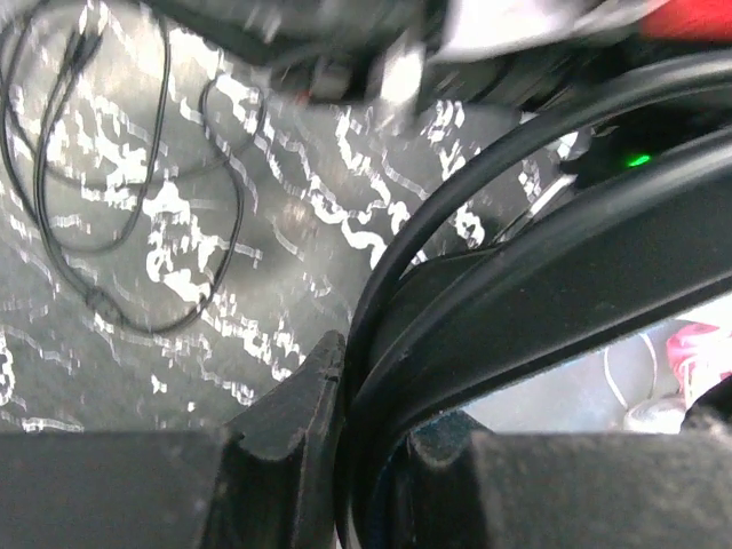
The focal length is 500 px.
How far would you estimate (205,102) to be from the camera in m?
0.385

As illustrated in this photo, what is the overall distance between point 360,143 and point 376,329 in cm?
36.4

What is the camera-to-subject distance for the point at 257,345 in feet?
1.441

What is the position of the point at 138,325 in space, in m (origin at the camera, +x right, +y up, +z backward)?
(-0.179, -0.040, -0.388)

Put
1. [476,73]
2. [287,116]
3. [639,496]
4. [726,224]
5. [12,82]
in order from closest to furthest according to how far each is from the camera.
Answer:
[639,496] → [726,224] → [476,73] → [12,82] → [287,116]

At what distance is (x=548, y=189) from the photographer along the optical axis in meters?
0.577

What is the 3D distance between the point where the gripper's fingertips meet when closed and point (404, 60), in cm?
7.8

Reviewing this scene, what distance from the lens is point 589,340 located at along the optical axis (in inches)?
3.14

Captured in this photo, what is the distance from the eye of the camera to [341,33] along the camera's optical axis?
11.3 centimetres

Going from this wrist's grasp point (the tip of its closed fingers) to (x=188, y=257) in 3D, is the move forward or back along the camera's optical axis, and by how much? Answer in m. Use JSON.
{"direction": "forward", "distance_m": 0.249}

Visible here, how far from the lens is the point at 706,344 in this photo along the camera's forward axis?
67.3 cm

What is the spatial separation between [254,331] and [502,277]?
0.371 m

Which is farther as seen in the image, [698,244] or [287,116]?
[287,116]

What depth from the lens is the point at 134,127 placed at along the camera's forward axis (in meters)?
0.364

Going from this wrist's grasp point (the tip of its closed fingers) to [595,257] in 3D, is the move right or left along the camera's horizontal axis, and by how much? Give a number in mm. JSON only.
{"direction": "right", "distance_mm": 42}

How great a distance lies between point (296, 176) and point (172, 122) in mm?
107

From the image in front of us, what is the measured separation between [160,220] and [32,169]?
8.9cm

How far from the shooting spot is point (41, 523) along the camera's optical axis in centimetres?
3.0

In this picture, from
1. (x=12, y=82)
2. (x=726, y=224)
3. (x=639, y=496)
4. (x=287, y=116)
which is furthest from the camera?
(x=287, y=116)

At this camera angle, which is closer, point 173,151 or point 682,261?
point 682,261

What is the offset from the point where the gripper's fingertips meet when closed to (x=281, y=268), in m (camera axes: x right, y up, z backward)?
(-0.072, 0.025, -0.288)

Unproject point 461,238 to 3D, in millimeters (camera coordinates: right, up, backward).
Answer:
(102, 38, -527)

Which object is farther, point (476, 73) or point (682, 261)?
point (476, 73)

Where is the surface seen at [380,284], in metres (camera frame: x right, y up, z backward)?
(0.003, -0.002, -0.115)

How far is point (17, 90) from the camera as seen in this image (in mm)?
328

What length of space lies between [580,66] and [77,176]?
339mm

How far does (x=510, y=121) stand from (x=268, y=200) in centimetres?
28.5
